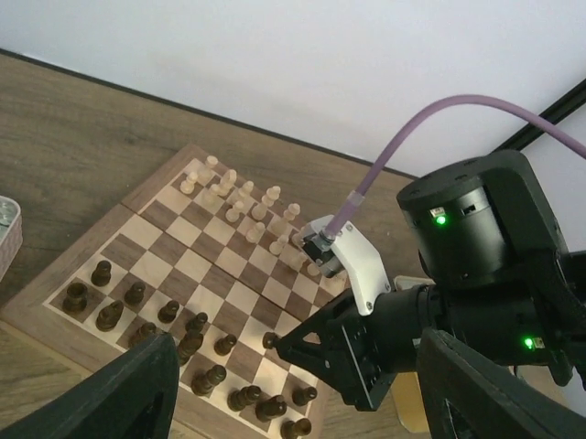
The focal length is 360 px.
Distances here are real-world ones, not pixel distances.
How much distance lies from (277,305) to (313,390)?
0.099 m

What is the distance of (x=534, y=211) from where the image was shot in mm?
178

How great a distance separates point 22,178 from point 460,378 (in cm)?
42.7

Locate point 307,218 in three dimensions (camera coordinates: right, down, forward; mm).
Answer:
(16, -7, 545)

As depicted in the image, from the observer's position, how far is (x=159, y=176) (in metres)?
0.414

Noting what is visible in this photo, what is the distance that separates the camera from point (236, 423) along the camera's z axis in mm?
308

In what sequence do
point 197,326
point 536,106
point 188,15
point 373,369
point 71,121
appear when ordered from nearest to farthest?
point 373,369 < point 197,326 < point 71,121 < point 188,15 < point 536,106

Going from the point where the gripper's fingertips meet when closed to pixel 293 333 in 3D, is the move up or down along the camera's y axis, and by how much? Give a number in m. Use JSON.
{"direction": "down", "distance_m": 0.055}

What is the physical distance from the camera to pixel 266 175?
554mm

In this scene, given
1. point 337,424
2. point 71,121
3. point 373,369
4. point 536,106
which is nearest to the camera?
point 373,369

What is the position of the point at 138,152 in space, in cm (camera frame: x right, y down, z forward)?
(-20.0, -8.9, 45.2)

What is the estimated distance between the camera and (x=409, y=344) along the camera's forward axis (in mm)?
229

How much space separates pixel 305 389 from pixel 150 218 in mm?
233

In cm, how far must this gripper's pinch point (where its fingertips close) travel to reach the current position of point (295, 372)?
29.3

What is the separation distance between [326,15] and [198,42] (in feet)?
0.601

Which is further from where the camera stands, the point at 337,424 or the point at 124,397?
the point at 337,424

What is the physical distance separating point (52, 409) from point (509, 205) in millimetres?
197

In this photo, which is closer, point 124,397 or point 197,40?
point 124,397

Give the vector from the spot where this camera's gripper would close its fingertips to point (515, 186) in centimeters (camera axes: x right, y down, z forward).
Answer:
(10.8, -5.3, 8.2)

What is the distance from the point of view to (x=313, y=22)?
0.504 meters

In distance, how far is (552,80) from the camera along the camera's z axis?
69.0cm

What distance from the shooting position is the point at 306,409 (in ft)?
1.138

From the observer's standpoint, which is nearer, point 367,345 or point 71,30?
point 367,345

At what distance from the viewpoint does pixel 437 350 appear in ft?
0.272

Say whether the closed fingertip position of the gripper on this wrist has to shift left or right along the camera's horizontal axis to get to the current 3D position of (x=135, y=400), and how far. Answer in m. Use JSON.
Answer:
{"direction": "left", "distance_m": 0.033}

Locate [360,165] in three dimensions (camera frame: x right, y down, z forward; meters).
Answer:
(0.126, -0.112, 0.712)
